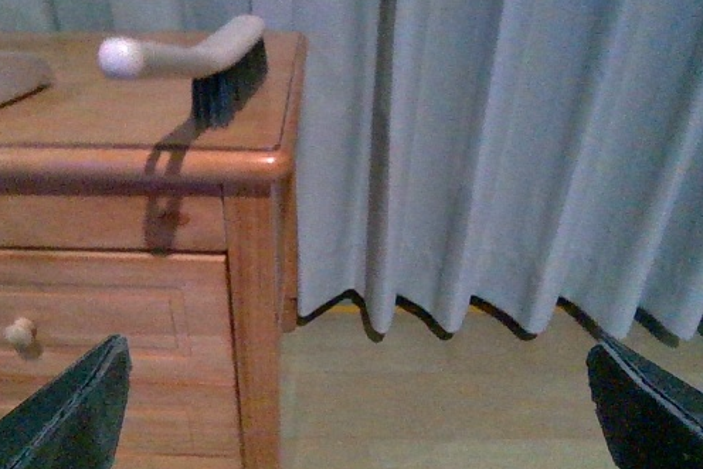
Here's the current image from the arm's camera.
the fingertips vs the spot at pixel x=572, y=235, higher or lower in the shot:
lower
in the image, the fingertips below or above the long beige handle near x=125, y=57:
below
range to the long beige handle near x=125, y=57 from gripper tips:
238 mm
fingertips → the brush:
385 mm
